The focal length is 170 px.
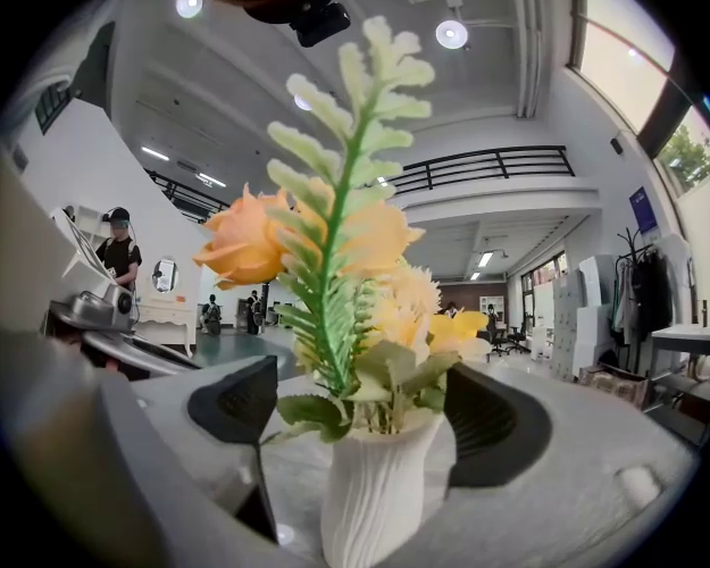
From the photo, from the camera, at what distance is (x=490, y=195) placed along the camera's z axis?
112.26 inches

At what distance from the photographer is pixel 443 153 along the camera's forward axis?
12.447ft

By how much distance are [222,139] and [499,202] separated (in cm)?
1139.4

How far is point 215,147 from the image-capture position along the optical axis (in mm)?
5907

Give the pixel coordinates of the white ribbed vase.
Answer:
(375,491)

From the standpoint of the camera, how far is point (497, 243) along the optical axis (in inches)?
188.98

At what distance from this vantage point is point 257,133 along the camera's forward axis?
18.677 feet

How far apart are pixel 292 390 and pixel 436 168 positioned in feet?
17.366

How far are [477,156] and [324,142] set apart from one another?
237.61 inches

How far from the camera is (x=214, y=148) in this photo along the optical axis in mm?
5951

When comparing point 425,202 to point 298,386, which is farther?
point 425,202

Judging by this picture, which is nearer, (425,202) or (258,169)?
(425,202)

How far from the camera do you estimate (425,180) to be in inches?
154.63

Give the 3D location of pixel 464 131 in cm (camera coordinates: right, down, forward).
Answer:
(323.3, -443.1, 348.4)

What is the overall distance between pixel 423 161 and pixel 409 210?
170.0 centimetres

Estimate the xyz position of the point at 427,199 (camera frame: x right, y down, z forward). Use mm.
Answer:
(1665, -1914, 3517)

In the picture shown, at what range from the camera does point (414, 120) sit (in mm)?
4141

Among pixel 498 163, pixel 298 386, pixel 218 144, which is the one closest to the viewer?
pixel 298 386
